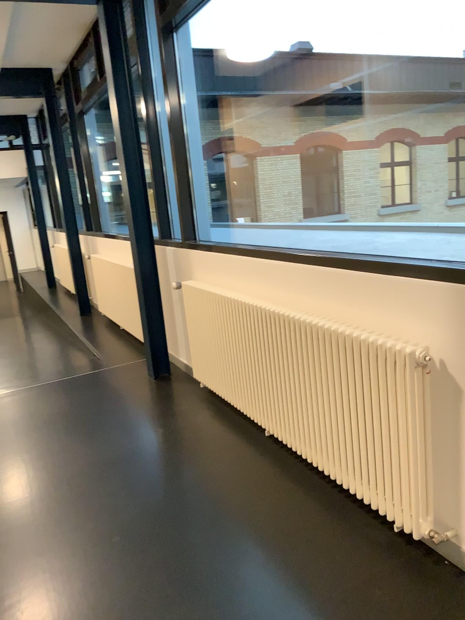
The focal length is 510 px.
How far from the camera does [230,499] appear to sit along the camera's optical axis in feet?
8.00

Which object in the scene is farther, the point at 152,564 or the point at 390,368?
the point at 152,564

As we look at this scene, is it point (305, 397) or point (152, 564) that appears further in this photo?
point (305, 397)

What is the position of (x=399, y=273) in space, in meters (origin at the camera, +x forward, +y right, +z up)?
(1.94, 0.63, 0.11)

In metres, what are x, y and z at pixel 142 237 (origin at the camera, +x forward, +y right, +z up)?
(3.94, -0.68, 0.50)

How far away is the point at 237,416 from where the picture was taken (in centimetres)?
334

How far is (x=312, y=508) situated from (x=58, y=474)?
1.41 m

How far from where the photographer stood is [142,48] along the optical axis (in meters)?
3.81

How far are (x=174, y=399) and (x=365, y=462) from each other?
1.90 metres

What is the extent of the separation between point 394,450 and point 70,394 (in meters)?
2.80

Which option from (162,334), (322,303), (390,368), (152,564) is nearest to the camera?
(390,368)

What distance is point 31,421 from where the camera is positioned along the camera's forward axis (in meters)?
3.58

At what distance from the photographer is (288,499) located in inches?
94.3

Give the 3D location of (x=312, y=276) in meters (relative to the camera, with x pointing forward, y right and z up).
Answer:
(2.41, 0.38, 0.13)

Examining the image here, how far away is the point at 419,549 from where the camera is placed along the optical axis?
201cm

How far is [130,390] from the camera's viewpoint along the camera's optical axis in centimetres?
400

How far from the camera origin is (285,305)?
260 cm

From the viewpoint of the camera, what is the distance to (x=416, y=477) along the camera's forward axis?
6.25 feet

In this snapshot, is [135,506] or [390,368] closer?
[390,368]

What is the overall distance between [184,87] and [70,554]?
309cm

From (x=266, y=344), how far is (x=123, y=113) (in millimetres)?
2248

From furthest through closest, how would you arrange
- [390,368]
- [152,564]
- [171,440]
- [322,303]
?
1. [171,440]
2. [322,303]
3. [152,564]
4. [390,368]

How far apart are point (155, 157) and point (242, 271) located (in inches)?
69.5
